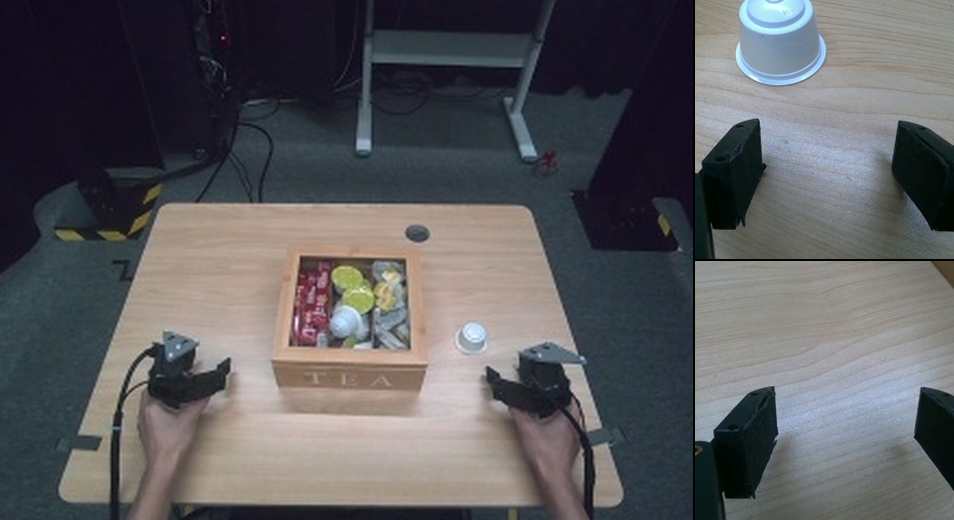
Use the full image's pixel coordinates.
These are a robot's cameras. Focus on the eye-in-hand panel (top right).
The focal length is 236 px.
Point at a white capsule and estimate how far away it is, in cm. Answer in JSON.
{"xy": [779, 38], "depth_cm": 11.4}
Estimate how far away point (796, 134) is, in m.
0.117
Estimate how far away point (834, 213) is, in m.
0.099
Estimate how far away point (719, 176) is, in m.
0.064
